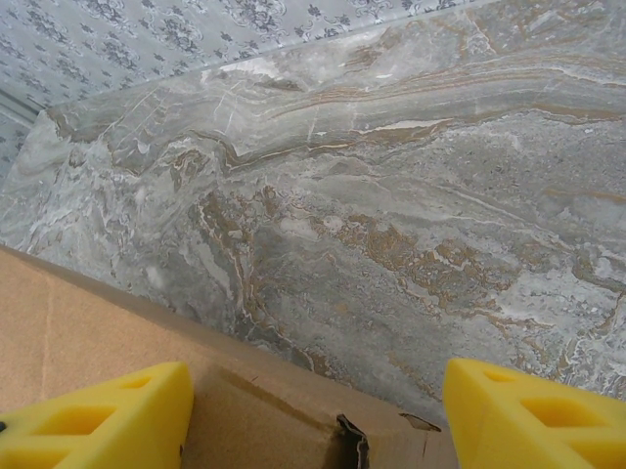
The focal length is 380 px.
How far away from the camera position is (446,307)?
0.231 meters

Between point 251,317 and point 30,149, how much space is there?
1.834 feet

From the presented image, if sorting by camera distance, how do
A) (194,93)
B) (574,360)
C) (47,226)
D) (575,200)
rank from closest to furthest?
(574,360), (575,200), (194,93), (47,226)

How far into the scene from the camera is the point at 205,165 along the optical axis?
1.273 feet

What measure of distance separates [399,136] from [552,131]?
3.96 inches

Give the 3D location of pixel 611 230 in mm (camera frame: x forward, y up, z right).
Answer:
(206, 3, 162)

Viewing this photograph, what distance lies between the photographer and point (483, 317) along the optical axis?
22.0 centimetres

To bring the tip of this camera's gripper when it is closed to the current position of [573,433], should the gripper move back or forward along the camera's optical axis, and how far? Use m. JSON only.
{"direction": "back", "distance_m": 0.034}

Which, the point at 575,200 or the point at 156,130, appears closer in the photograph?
the point at 575,200

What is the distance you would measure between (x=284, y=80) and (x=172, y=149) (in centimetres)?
14.9

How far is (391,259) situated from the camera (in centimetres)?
25.9

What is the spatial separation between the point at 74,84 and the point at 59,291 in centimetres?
59.1

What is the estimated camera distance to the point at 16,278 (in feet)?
0.507

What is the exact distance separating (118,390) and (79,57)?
600 mm

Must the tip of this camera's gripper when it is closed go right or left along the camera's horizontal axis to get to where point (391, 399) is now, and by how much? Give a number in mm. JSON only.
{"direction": "right", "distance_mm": 45}

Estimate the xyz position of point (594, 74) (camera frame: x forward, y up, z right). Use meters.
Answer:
(0.241, 0.102, 0.178)

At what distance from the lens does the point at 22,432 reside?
0.206ft

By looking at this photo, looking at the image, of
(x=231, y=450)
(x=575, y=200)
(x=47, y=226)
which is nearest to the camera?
(x=231, y=450)

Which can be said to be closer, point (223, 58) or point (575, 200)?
point (575, 200)

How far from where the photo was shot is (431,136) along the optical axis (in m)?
0.279

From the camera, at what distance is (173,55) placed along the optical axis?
478 millimetres

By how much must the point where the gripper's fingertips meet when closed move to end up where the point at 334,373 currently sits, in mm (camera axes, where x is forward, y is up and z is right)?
(156, -55, 12)

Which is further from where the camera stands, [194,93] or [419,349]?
[194,93]

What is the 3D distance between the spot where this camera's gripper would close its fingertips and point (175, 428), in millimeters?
34

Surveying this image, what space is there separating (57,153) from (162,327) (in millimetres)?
581

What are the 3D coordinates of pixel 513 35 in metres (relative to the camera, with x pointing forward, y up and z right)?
(0.278, 0.147, 0.146)

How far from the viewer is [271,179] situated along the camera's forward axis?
33.8cm
